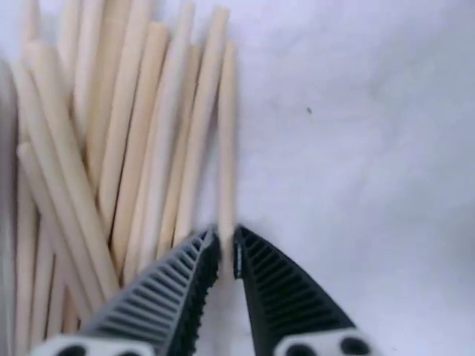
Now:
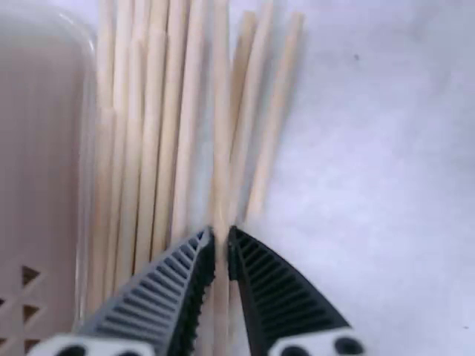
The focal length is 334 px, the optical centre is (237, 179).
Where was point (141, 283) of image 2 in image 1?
on the gripper
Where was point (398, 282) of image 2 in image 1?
hidden
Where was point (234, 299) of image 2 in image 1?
hidden
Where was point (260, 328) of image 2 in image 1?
on the gripper
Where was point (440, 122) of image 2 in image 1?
[390, 176]
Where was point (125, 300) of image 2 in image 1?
on the gripper
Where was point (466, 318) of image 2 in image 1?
[394, 342]
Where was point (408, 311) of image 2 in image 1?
hidden
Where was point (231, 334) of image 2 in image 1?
out of view
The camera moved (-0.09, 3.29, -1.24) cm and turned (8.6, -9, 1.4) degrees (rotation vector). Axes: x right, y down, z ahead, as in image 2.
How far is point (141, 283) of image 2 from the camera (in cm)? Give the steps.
In image 1: it moves with the camera, so can't triangulate
Estimated depth ~ 9.6 cm
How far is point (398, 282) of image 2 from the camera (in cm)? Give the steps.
In image 1: hidden, so can't triangulate
Estimated depth ~ 13.2 cm
